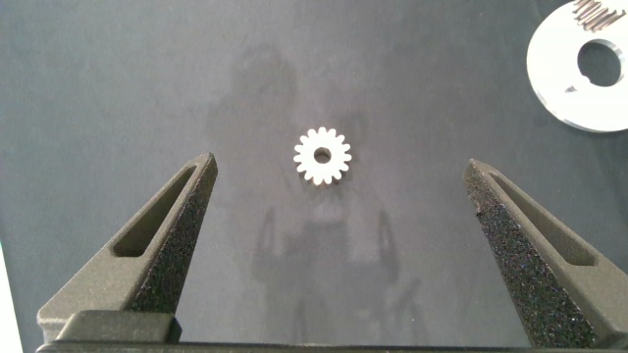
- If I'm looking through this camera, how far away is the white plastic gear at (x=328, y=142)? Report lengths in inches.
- roughly 11.0 inches
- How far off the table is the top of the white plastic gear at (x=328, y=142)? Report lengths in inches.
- roughly 1.2 inches
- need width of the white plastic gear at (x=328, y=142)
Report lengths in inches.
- roughly 1.9 inches
